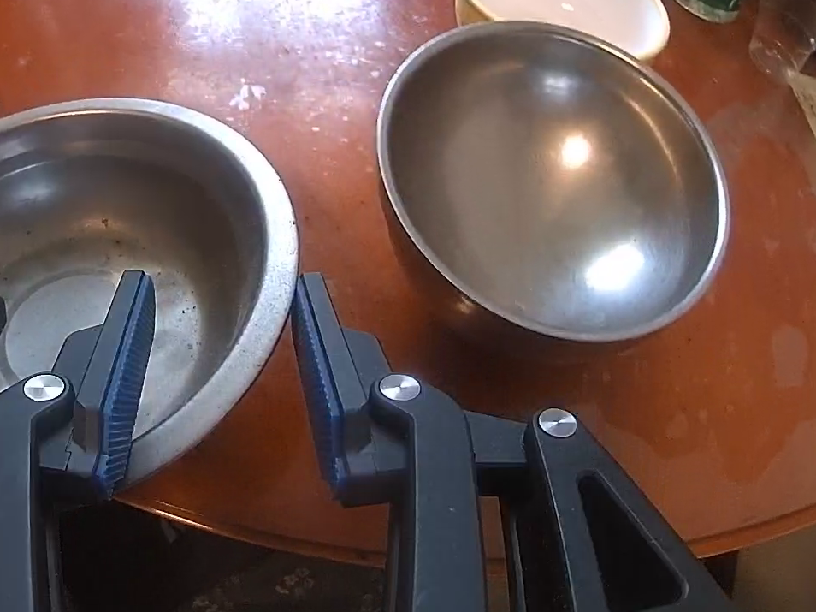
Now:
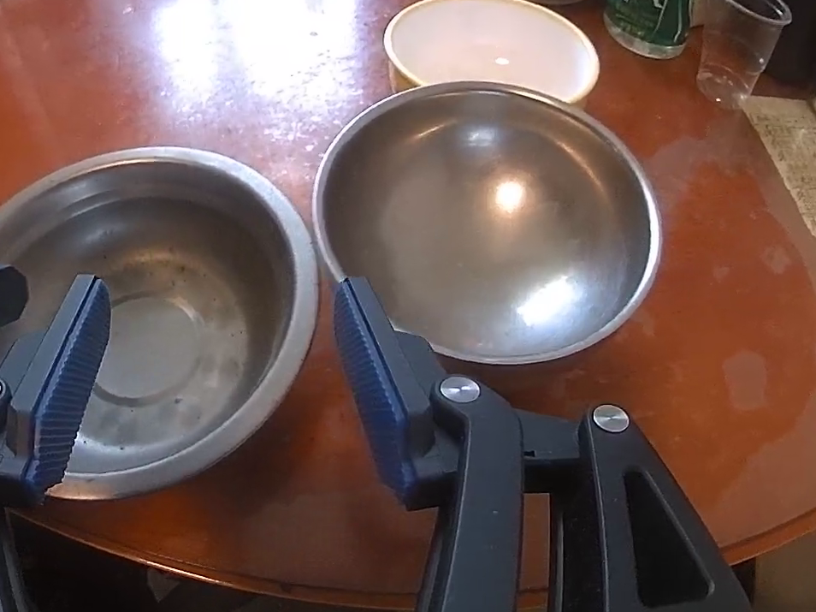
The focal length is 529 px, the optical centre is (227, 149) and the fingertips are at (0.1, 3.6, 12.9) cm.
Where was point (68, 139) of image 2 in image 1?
[99, 56]
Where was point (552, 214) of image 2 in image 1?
[619, 175]
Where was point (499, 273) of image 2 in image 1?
[562, 232]
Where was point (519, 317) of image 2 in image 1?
[582, 281]
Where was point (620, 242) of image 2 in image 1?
[685, 212]
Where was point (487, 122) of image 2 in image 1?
[555, 70]
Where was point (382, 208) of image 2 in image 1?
[445, 148]
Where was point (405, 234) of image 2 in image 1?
[466, 179]
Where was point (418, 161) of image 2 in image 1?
[483, 102]
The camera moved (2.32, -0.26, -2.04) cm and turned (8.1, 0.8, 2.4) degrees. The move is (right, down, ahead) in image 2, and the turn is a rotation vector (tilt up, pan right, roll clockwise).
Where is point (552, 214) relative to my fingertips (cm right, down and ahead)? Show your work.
Same point in image 1: (619, 175)
Lens distortion: too large to triangulate
Depth by eye ≈ 16.1 cm
Right of the camera ≈ 11.6 cm
Down from the camera ≈ 2.3 cm
Offset = (right, down, depth) - fingertips = (11.6, 2.3, 16.1) - (0.1, 3.6, 12.9) = (11.5, -1.3, 3.2) cm
Between the fingers? no
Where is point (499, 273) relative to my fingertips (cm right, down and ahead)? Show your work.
Same point in image 1: (562, 232)
Lens distortion: too large to triangulate
Depth by eye ≈ 16.2 cm
Right of the camera ≈ 9.4 cm
Down from the camera ≈ 4.3 cm
Offset = (right, down, depth) - fingertips = (9.4, 4.3, 16.2) - (0.1, 3.6, 12.9) = (9.3, 0.7, 3.3) cm
Between the fingers? no
